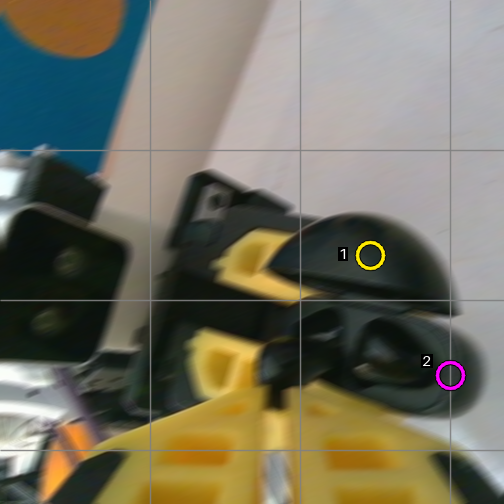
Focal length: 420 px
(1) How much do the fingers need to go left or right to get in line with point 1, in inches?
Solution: 0.7 to the right
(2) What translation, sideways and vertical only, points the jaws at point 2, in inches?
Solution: 1.3 to the right / 0.6 up
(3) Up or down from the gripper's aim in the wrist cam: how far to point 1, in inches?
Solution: 1.4 up
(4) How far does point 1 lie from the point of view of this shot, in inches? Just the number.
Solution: 3.3
